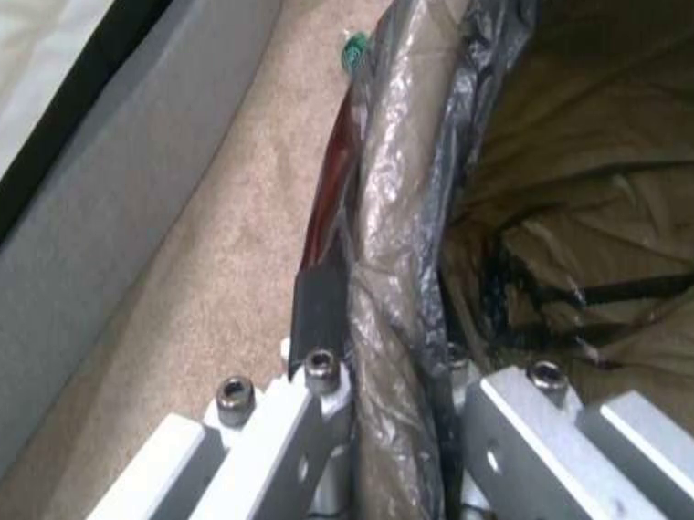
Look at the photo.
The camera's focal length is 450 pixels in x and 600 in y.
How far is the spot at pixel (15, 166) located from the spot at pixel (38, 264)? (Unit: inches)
~3.5 inches
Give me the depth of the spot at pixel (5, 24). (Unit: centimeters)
~32.9 centimeters
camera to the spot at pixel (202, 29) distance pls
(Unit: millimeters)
~615 millimeters
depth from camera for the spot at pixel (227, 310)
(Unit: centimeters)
~59.0 centimeters
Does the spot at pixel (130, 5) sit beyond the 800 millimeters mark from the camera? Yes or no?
No
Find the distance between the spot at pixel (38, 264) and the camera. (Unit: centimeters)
~44.9 centimeters
